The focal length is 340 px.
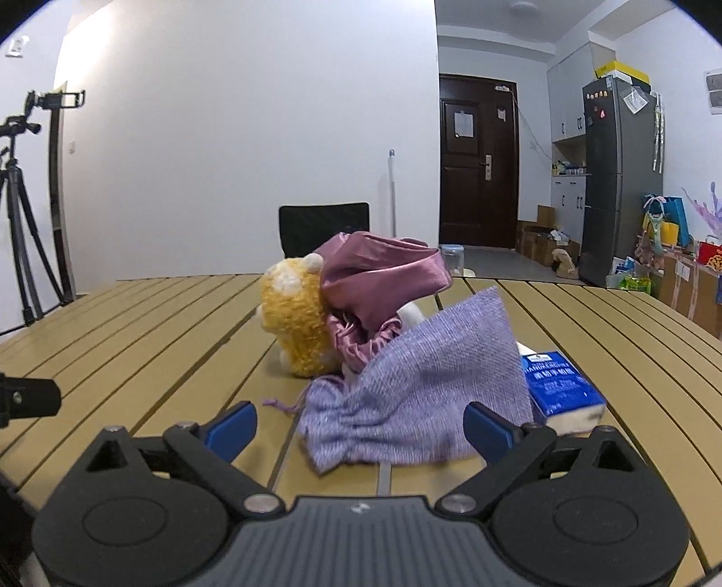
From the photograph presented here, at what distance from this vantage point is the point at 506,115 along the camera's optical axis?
126.30 inches

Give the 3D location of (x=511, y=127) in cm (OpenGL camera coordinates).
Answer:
(181.0, 241.0, -326.0)

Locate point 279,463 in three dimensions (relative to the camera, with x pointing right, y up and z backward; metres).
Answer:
(-0.049, -0.081, -0.182)

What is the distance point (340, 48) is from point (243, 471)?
194.4cm

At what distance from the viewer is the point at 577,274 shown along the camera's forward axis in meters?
2.622

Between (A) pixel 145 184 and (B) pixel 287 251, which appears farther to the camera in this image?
(A) pixel 145 184

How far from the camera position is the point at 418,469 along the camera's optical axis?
0.578 feet

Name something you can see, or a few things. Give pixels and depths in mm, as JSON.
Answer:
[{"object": "yellow plush toy", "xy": [295, 325], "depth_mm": 223}, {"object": "blue tissue pack", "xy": [559, 389], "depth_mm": 199}, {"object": "pink satin pouch", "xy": [383, 271], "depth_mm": 192}, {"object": "grey fridge", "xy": [620, 181], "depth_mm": 1794}, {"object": "lilac woven drawstring bag", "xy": [419, 398], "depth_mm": 178}]

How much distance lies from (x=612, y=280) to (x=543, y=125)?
8.432 ft

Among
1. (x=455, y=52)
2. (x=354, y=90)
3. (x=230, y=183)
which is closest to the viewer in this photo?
(x=354, y=90)

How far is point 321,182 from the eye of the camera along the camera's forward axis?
163.8 centimetres

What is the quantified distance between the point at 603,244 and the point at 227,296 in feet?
9.164

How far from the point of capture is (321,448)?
171 millimetres

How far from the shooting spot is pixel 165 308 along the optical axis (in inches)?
17.78

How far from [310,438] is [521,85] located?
4.600m

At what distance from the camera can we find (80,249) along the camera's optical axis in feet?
6.188

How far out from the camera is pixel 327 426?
174 mm

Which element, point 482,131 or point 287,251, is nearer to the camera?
point 287,251
